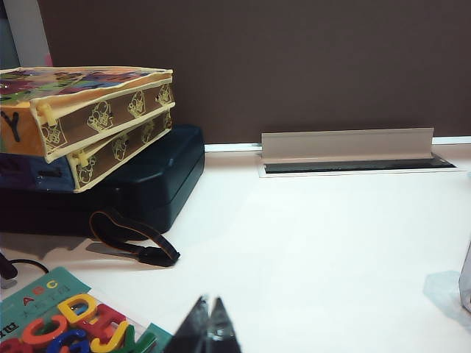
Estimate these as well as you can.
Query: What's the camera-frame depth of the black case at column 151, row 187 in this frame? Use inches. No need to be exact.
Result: The black case at column 151, row 187 sits about 17in away.
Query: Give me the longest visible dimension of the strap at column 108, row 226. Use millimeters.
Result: I'd say 120mm.
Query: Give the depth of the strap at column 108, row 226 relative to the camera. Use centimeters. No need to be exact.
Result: 43cm, roughly.
